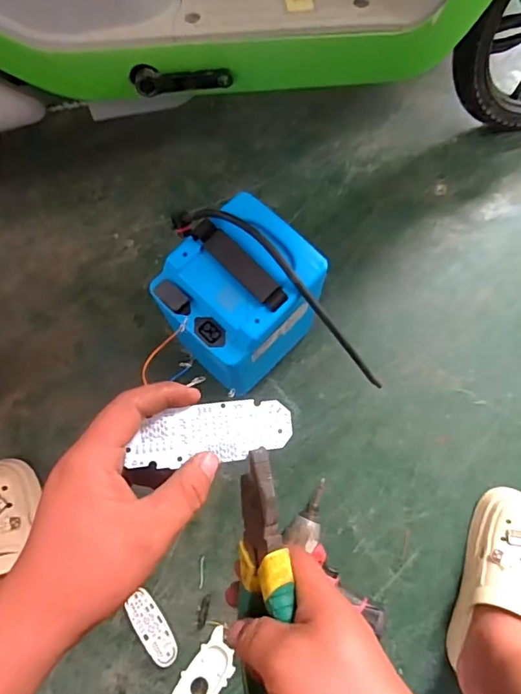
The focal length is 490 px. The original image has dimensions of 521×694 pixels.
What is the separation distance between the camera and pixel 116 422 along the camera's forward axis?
0.269m

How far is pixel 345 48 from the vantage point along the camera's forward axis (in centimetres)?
63.0

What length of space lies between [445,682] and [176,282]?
0.692 metres

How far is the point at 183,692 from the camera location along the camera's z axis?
695 millimetres

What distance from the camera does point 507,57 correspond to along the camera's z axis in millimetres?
979

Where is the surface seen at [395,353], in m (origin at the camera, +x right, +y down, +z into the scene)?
(0.233, 0.011, 0.845)

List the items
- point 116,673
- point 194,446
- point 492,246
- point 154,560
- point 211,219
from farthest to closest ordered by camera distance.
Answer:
point 492,246 → point 116,673 → point 211,219 → point 194,446 → point 154,560

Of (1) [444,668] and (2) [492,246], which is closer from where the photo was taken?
(1) [444,668]

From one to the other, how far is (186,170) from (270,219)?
0.389 meters

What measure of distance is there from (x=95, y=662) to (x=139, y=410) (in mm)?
627

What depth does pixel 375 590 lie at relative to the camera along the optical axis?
0.741m

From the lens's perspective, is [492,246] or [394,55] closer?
[394,55]

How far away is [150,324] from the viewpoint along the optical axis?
843 millimetres

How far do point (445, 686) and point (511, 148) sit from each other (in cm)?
91.9

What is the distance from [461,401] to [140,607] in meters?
0.599

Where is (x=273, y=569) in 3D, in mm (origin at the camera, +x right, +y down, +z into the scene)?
(8, 134, 295)

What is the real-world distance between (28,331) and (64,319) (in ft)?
0.207

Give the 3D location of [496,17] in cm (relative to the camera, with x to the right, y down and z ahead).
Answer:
(35.1, -49.2, 72.9)

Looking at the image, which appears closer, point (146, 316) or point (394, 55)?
point (394, 55)

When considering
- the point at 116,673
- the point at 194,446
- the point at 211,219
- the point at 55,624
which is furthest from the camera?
the point at 116,673

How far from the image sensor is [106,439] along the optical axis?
10.40 inches

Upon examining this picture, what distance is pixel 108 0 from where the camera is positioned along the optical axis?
59.3 centimetres

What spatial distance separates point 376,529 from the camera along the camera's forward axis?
770 mm
